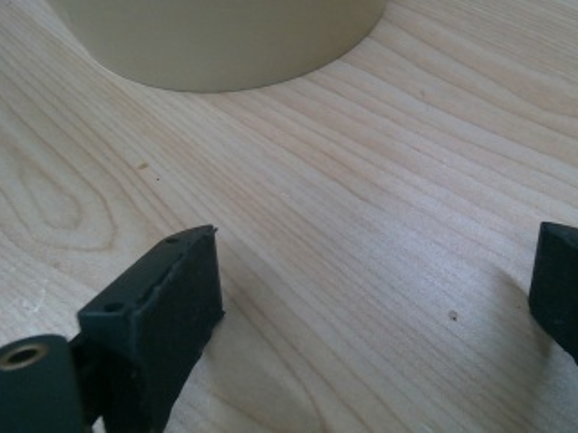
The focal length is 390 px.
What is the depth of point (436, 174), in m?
0.12
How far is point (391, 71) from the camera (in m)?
0.14
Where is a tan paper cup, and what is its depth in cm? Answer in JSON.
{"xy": [195, 46], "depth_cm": 12.1}
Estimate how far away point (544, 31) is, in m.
0.15
